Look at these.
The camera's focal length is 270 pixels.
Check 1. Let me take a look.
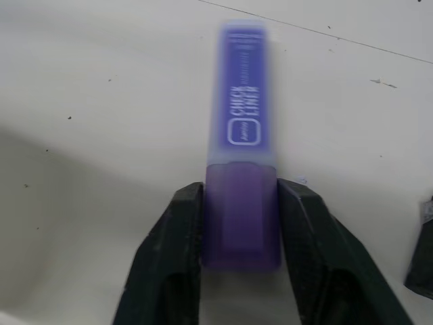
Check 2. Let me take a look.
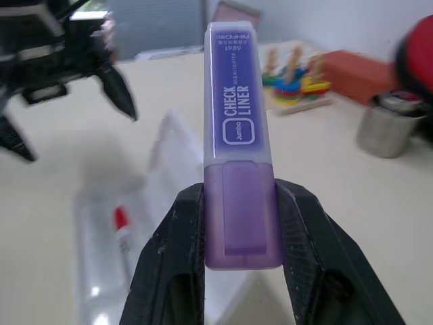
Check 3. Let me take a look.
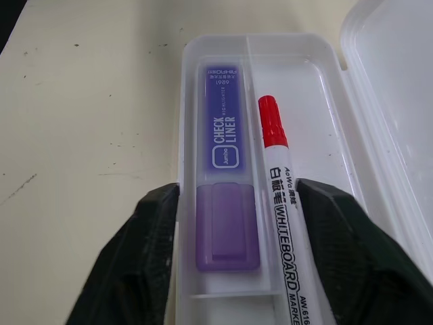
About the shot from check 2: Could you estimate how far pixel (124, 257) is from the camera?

24.7 centimetres.

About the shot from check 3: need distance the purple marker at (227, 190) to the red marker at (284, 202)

2.5 centimetres.

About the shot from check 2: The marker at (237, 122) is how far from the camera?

10.3 centimetres.

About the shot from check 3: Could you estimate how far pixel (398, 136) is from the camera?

13.0 centimetres.

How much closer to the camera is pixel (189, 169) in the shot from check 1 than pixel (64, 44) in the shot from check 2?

9.3 centimetres.

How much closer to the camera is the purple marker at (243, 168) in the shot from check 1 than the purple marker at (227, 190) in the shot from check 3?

2.3 centimetres.

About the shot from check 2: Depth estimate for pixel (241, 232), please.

8.5 centimetres.

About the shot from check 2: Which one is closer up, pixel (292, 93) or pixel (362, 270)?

Pixel (362, 270).

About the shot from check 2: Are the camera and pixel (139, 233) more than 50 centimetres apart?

Nope.

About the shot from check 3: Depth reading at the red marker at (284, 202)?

11.3 centimetres.

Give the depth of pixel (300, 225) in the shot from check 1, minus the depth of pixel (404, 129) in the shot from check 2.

-28.8 centimetres.

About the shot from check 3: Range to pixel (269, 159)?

12.5 centimetres.

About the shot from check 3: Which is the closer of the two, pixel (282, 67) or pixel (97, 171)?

Pixel (97, 171).

